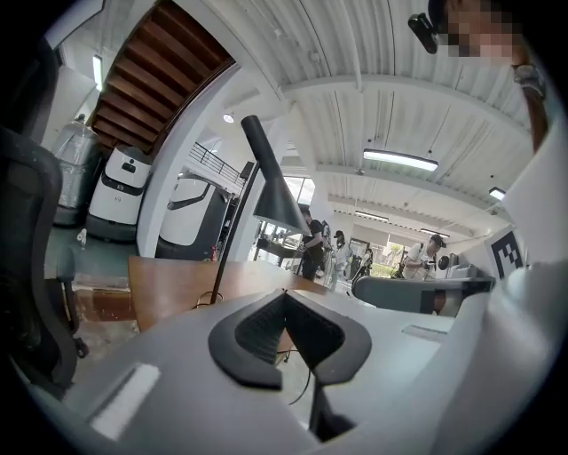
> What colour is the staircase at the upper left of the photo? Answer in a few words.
Reddish brown
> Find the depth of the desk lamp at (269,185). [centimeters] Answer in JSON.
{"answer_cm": 29}
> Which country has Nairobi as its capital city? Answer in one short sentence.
Nairobi is the capital of Kenya.
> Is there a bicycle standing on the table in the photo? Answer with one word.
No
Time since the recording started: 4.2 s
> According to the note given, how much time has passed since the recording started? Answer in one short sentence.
The recording started 4.2 s ago.
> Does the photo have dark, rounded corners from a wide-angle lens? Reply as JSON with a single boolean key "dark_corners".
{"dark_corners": true}
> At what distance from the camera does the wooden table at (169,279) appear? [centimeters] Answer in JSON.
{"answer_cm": 37}
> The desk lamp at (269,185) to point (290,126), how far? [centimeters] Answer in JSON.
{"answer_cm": 192}
